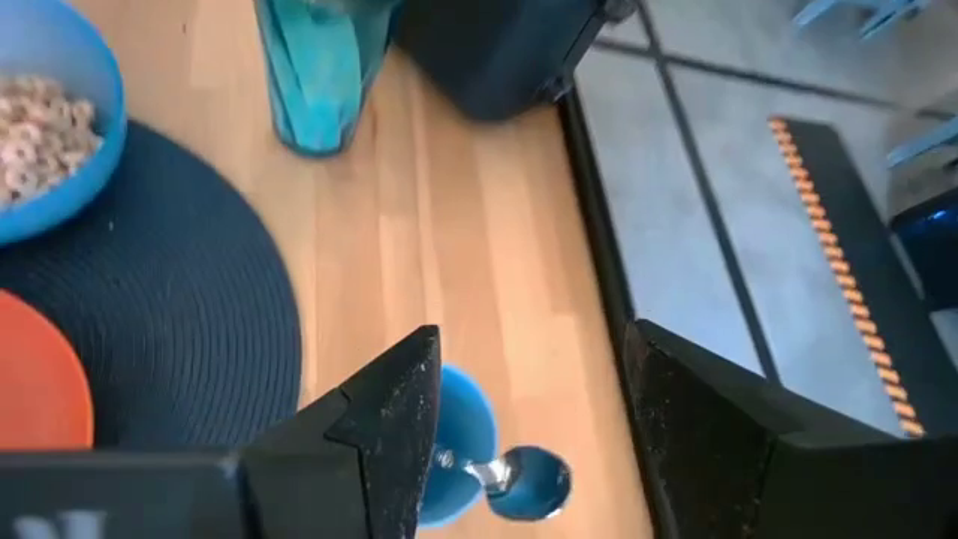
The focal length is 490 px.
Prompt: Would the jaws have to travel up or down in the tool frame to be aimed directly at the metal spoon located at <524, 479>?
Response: Go down.

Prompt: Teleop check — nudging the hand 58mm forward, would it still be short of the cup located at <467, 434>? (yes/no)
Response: yes

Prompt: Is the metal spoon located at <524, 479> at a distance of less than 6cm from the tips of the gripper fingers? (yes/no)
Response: no

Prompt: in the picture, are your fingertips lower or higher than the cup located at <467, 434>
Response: The fingertips are higher in the picture.

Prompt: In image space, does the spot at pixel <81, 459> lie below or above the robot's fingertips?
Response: In the image, the spot at pixel <81, 459> is below the robot's fingertips.

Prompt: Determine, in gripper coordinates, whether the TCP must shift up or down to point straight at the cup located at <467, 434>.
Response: The gripper should go down.

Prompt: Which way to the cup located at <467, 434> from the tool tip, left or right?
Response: Easy: left.

